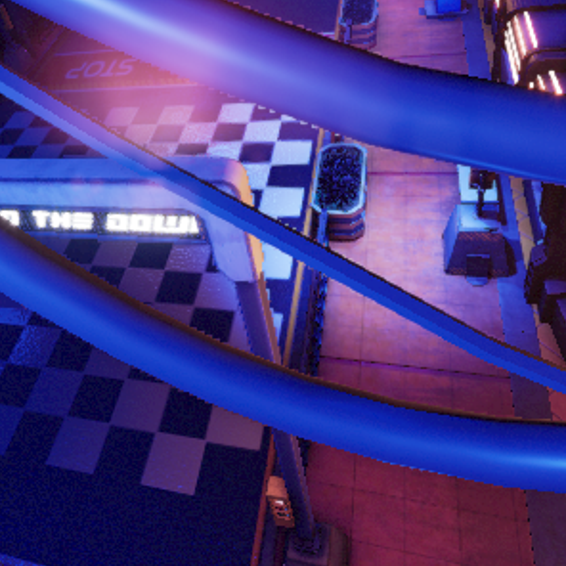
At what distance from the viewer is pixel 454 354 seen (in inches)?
454

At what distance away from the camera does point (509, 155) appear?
143 centimetres

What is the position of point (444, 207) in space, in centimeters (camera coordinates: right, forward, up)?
(325, 1372, 171)

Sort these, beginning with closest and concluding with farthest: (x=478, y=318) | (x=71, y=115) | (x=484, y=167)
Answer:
(x=71, y=115)
(x=484, y=167)
(x=478, y=318)

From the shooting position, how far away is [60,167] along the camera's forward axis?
424 centimetres

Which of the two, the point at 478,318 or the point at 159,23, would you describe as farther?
the point at 478,318

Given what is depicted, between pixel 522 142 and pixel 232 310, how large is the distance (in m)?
11.5

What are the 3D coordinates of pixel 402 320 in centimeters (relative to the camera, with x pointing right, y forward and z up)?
(202, 1204, -55)

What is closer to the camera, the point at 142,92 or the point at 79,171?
the point at 79,171

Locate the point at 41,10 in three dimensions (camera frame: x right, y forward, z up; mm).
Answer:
(-559, 1270, 635)

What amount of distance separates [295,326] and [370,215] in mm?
3140

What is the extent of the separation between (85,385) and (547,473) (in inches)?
430

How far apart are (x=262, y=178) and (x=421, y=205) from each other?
3.74 m

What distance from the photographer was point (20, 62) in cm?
1975

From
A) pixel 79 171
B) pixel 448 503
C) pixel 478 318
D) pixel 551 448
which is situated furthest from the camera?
pixel 478 318

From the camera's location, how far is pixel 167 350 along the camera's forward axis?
201 centimetres

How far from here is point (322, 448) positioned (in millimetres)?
10651

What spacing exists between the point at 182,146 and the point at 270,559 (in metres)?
10.5

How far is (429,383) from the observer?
36.8 feet

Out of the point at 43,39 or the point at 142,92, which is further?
the point at 43,39

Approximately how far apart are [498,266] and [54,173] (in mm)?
9742

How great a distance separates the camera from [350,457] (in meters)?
10.5

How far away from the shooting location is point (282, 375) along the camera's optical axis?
7.04 feet
